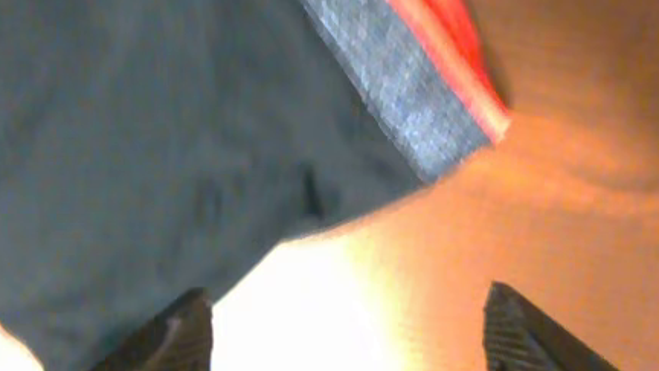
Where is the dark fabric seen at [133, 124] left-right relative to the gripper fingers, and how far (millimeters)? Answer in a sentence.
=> Taken left-right from the claw, the dark fabric seen at [133, 124] is located 113 millimeters left.
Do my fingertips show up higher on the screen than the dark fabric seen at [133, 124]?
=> No.
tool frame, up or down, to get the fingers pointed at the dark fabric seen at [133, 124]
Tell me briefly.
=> Go down.
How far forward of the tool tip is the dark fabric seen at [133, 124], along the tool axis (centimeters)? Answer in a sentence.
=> The approach-axis offset between the TCP and the dark fabric seen at [133, 124] is 17.0 centimeters.
